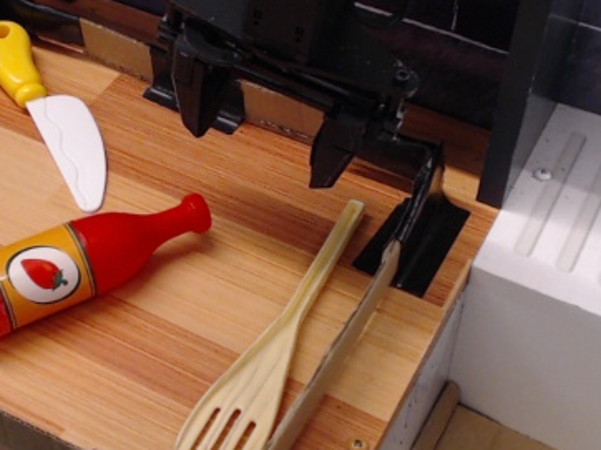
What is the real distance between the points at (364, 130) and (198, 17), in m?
0.075
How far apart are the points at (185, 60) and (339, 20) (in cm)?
6.0
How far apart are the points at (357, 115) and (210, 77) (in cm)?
6.6
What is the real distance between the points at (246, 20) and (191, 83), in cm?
4.7
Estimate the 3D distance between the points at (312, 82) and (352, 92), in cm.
1.8
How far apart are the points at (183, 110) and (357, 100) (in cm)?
7.8
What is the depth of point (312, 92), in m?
0.381
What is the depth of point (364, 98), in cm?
37.1
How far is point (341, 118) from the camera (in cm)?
37.2
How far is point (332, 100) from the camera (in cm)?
37.9
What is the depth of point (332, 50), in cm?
36.8
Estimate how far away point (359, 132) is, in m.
0.372
